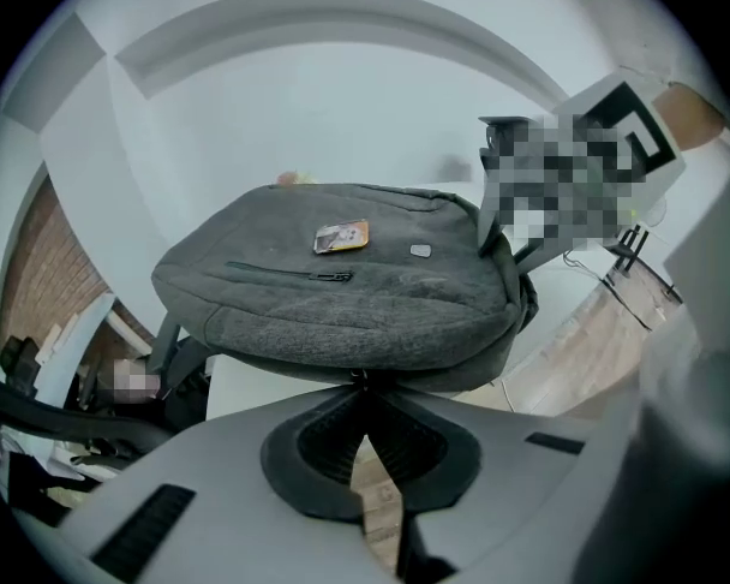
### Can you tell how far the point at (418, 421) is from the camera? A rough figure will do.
About 6 cm

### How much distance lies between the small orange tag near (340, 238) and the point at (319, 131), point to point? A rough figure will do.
About 60 cm

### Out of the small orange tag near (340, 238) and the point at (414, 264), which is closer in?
The point at (414, 264)

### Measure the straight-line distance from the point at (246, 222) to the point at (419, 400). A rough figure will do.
About 30 cm

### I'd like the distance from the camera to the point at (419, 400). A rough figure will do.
About 8 cm

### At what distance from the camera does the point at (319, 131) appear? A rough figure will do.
About 51 cm

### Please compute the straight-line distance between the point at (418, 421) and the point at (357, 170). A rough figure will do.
About 80 cm

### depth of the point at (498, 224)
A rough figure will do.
About 15 cm

